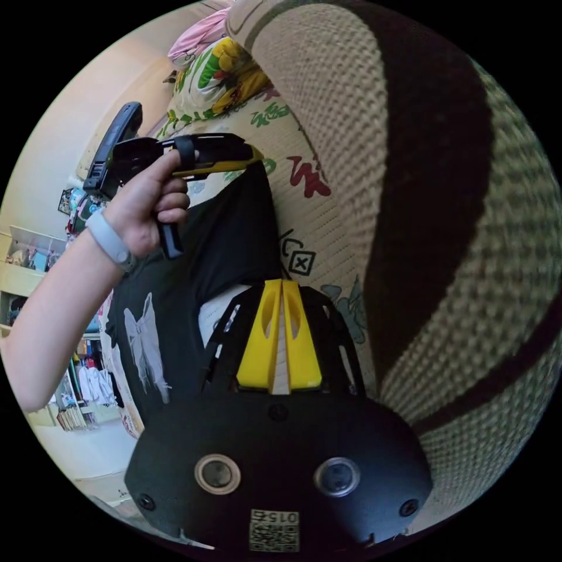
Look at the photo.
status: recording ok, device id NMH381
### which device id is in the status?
The device id is NMH381.

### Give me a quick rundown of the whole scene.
It's a fisheye view of a bedroom, with a gripper at the bottom of the frame and printed bedding behind it. A person's hand reaches in from the left holding another black and yellow device. Shelves and hanging clothes are visible along the left edge.

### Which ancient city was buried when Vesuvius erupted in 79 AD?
Pompeii

### Am I right that the point at (168,185) is closer to the camera than the point at pixel (249,228), or not? True or false?
true

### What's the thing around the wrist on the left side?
a light grey-blue wristband

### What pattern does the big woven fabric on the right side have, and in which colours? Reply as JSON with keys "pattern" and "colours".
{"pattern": "stripes", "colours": ["beige", "dark brown"]}

